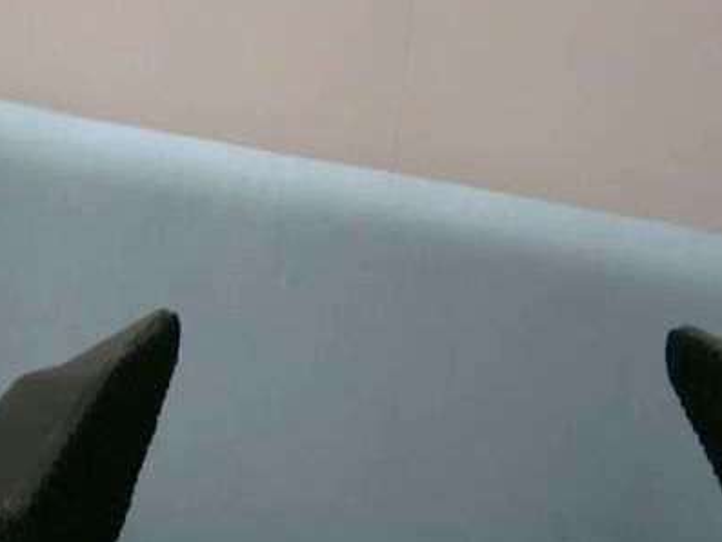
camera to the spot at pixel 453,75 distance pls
488 millimeters
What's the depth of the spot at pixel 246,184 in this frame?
371 millimeters
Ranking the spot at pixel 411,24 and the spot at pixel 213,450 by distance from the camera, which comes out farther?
The spot at pixel 411,24
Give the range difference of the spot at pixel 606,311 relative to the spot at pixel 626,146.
-122 millimeters
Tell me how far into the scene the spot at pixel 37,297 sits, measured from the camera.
378 millimeters
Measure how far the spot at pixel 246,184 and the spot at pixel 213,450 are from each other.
134 millimeters
